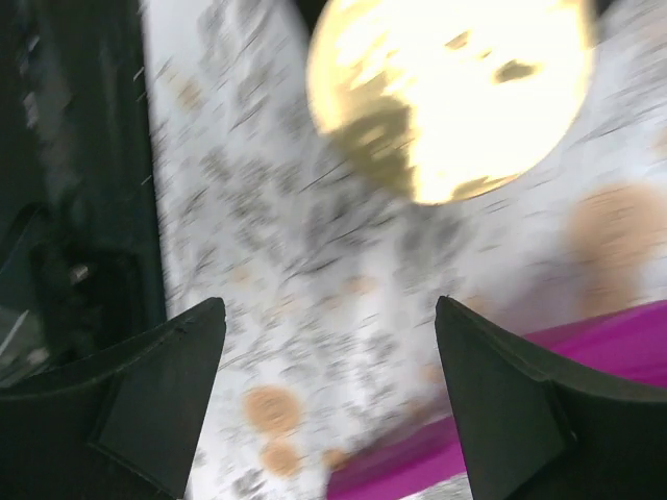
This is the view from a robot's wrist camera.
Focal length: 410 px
**The surface at (109, 167) is how far from the camera (cm)?**
22.6

**Depth comparison between the surface at (84, 84) and the surface at (202, 390): which is farther?**
surface at (84, 84)

**What distance separates the surface at (164, 227) from the camera (cm)?**
23.1

**For this image, is the surface at (467, 358) less than 8 cm away from the camera? (Y/N)**
N

